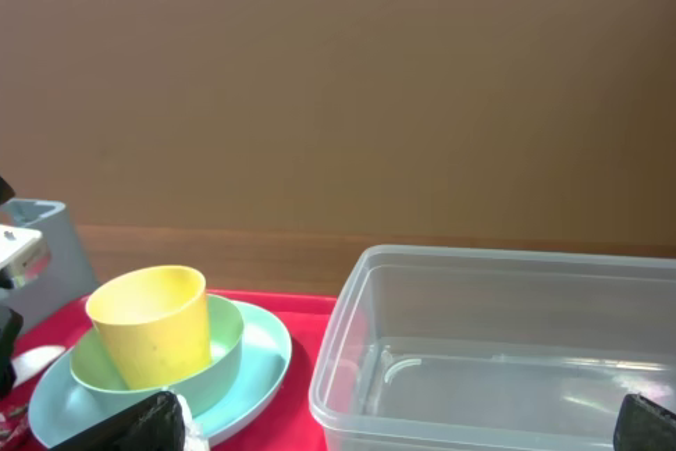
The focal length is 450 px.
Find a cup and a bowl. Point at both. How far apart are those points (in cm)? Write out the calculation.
Cup: pixel (148, 306), depth ≈ 31.7 cm
Bowl: pixel (203, 387), depth ≈ 30.7 cm
Offset across the image ≈ 6.9 cm
Depth offset = 31.7 - 30.7 = 1.0 cm
Total distance = √(offset across the image² + depth offset²) = √(6.9² + 1.0²) = 7.0 cm
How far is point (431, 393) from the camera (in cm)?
35.2
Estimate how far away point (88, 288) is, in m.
0.464
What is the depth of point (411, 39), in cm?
52.9
